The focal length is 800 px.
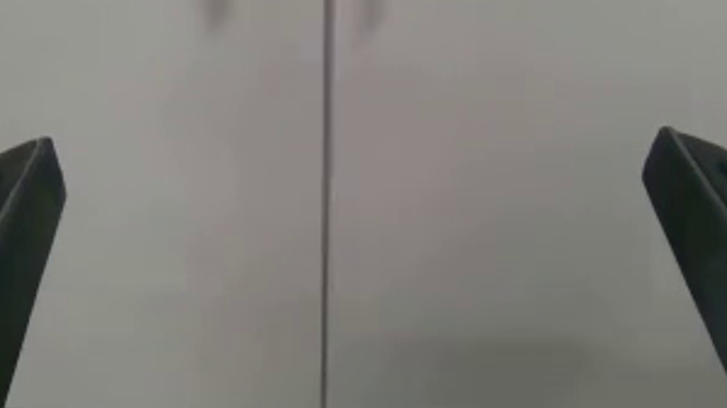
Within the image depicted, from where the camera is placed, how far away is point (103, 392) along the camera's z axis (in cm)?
66.4

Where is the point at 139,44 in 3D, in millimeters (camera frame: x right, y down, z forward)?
(-122, -87, 418)

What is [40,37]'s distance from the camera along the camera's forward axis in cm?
41.1

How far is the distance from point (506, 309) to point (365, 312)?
0.104 metres

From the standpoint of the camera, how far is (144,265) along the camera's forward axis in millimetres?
547

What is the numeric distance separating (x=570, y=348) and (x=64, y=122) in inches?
16.32

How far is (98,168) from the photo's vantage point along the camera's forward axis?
0.479 meters

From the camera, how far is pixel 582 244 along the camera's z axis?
21.42 inches

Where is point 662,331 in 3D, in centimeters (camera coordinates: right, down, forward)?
(22.5, 9.7, 61.7)

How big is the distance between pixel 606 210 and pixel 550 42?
0.461 ft

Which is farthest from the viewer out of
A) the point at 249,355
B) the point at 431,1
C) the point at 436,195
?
the point at 249,355

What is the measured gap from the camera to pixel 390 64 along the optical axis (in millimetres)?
434

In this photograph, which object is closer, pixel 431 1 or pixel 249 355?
pixel 431 1

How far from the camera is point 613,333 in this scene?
619 mm

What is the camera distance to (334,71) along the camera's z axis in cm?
43.7

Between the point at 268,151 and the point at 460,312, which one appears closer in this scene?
the point at 268,151

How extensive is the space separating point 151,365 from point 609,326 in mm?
361

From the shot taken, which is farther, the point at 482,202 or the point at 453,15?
the point at 482,202

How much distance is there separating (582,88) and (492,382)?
304mm

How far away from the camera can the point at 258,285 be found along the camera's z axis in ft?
1.859

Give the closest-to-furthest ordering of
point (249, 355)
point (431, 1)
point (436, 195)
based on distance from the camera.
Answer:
point (431, 1) → point (436, 195) → point (249, 355)

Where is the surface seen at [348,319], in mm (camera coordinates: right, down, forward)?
(-12, 87, 599)

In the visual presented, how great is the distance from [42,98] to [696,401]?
1.900 feet
